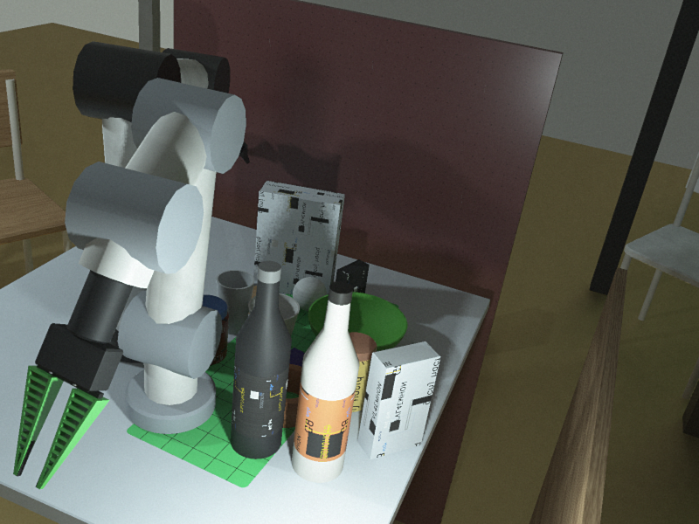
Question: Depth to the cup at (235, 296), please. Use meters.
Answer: 1.263 m

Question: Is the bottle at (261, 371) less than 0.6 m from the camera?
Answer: no

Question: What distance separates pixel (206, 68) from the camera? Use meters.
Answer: 1.364 m

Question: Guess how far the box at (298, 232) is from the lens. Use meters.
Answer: 1.387 m

